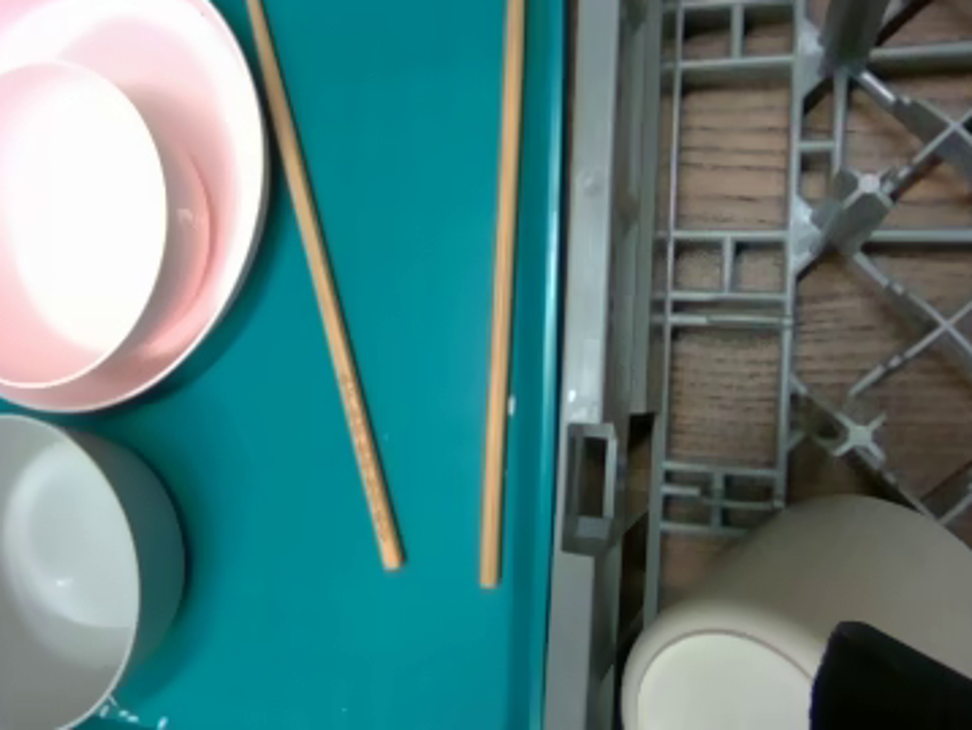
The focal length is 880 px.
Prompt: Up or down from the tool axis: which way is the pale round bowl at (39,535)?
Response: Down.

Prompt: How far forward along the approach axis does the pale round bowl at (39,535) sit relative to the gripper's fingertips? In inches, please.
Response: Roughly 9.3 inches.

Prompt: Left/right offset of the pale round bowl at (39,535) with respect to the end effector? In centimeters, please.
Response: 15.3 centimeters left.

